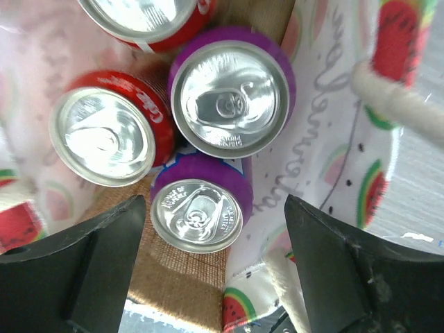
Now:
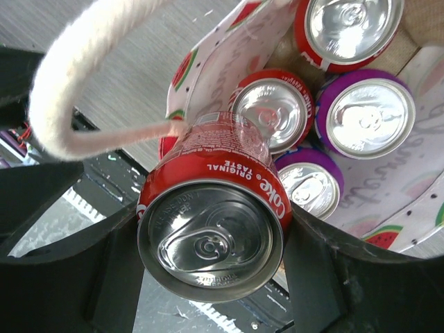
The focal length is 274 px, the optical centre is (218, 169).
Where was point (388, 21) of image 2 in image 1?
out of view
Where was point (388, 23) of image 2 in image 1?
out of view
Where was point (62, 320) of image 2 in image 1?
on the gripper
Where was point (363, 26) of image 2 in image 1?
out of view
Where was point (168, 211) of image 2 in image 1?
moved
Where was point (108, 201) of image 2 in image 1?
hidden
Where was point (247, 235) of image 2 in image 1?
moved
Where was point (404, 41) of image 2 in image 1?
out of view
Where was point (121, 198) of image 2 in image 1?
hidden
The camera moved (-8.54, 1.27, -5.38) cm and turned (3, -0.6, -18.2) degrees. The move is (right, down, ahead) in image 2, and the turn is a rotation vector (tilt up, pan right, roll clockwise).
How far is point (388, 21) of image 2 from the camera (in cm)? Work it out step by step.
In image 1: out of view, so can't triangulate
Estimated depth ≈ 15.8 cm
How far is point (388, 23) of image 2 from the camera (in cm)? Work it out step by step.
In image 1: out of view, so can't triangulate
Estimated depth ≈ 15.8 cm
